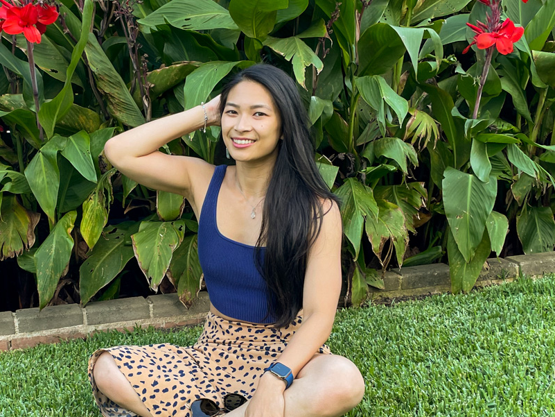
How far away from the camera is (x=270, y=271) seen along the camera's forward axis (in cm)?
196

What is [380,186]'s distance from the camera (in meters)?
2.97

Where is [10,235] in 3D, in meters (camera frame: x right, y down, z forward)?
(-0.93, 0.09, 2.57)

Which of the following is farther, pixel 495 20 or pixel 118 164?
pixel 495 20

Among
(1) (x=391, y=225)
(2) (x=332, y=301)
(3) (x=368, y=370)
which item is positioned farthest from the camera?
(1) (x=391, y=225)

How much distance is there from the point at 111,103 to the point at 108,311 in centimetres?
76

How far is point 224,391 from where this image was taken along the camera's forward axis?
80.1 inches

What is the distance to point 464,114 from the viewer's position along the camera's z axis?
2988mm

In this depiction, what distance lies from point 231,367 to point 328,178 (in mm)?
792

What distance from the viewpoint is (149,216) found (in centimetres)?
281

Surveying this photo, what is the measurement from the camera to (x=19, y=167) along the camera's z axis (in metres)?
2.66

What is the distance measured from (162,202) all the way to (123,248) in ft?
0.80

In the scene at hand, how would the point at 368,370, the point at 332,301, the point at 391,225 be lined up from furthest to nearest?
the point at 391,225
the point at 368,370
the point at 332,301

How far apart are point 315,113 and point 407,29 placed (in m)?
0.40

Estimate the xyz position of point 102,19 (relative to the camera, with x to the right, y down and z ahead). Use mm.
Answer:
(-651, -698, 2765)

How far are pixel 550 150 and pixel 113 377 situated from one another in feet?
6.27

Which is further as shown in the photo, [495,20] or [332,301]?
[495,20]

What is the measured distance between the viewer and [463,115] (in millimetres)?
2889

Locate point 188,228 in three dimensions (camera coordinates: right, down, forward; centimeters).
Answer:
(-32, 7, 270)

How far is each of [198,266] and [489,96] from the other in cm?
126

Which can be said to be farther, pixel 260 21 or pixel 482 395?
pixel 260 21

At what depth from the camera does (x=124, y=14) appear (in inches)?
99.9

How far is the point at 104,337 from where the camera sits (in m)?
2.64
